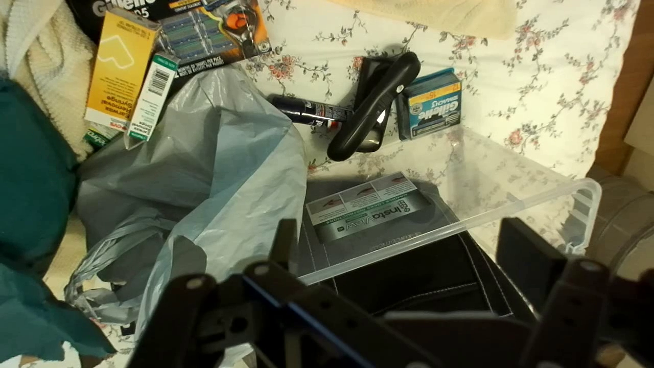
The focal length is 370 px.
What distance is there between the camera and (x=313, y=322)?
0.09 m

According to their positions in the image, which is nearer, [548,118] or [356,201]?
[356,201]

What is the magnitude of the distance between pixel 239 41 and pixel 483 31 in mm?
358

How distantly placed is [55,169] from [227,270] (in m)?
0.23

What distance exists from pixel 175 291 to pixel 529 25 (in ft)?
2.12

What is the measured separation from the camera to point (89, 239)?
47.9cm

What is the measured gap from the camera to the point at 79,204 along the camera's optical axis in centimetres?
48.3

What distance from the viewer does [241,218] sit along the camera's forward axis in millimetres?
416

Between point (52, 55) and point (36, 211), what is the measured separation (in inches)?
6.54

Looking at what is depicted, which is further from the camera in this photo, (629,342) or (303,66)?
(303,66)

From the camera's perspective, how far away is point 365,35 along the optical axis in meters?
0.53

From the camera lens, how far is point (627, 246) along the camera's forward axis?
1.52m

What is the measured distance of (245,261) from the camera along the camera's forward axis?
0.42 meters

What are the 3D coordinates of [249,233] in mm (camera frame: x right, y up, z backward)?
(-91, -53, -422)

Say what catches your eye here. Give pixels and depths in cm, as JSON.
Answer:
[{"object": "dark gadget", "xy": [369, 77], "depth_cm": 56.0}, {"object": "black remote control", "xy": [375, 104], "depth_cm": 55.0}, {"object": "slim white box", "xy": [152, 97], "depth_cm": 44.1}, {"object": "razor pack", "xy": [204, 38], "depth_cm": 46.8}, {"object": "dark tube", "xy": [308, 110], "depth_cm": 55.8}, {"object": "yellow box", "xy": [120, 66], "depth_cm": 42.0}]

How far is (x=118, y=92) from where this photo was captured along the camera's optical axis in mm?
433

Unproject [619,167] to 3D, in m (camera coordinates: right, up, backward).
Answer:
(1.397, 0.094, -1.812)

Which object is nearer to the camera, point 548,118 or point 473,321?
point 473,321
